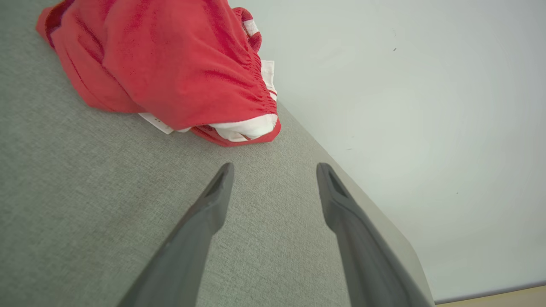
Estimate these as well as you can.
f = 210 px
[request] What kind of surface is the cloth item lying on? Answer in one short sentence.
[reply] It is lying on a plain grey surface.
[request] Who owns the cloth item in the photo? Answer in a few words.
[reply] Can't tell from the photo.
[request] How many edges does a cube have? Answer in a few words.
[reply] 12 edges
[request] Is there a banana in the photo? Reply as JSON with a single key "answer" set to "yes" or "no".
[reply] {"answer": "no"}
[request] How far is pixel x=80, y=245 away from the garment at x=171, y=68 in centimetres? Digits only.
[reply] 11.3
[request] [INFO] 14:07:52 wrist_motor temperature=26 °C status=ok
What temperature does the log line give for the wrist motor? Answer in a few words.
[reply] 26 °C
